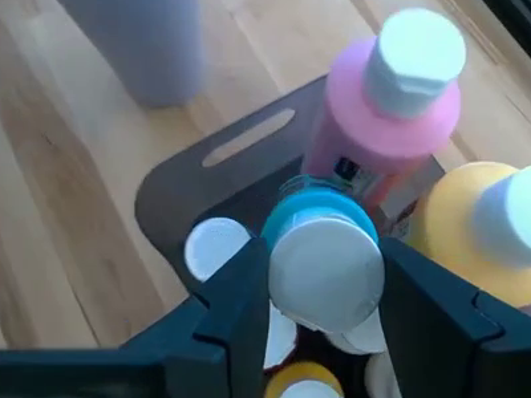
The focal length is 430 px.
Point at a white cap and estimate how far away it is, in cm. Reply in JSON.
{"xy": [417, 60], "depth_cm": 12.7}
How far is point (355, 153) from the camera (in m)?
0.15
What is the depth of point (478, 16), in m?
0.34
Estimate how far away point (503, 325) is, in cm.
6.2
